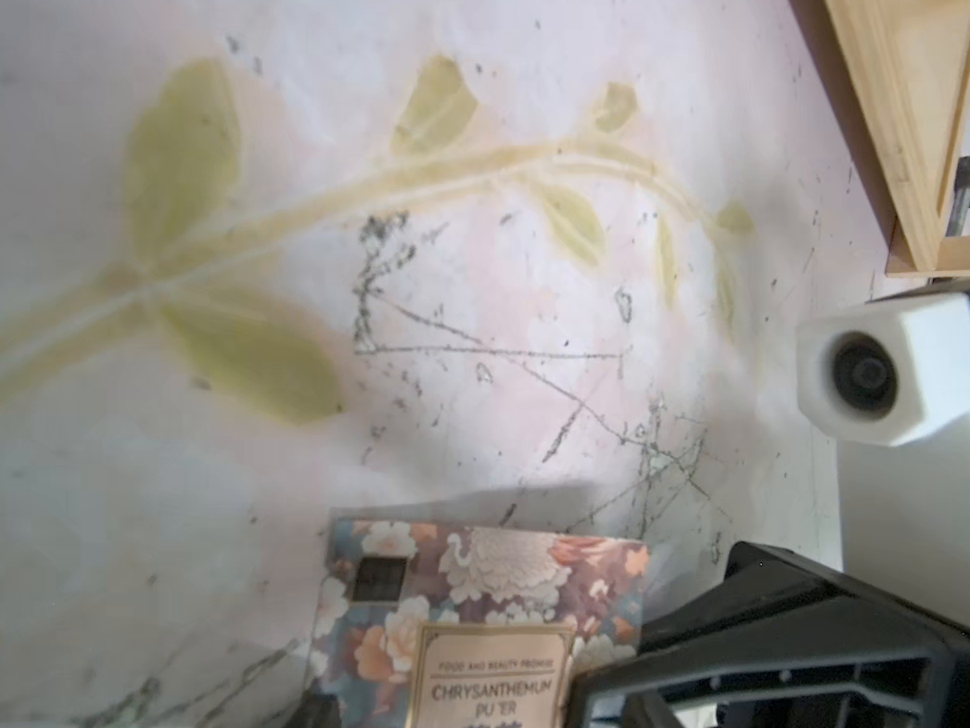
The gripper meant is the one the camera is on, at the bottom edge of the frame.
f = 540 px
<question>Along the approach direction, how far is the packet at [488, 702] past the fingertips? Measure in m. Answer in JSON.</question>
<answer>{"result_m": 0.014}</answer>
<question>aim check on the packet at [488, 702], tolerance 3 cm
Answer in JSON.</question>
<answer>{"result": true}</answer>
